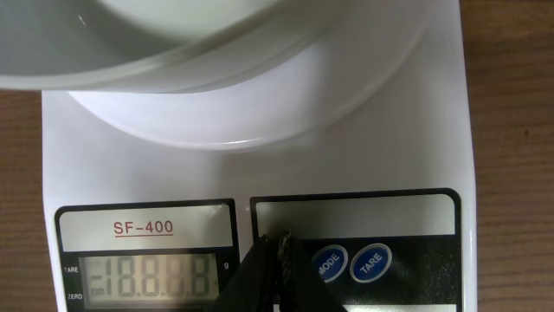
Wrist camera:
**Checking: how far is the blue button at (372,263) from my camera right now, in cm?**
I'd say 9.4 cm.

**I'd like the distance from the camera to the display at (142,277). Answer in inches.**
4.0 in.

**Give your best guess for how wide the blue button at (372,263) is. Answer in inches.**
Probably around 0.6 in.

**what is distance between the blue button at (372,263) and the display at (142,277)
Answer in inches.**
They're about 3.2 in apart.

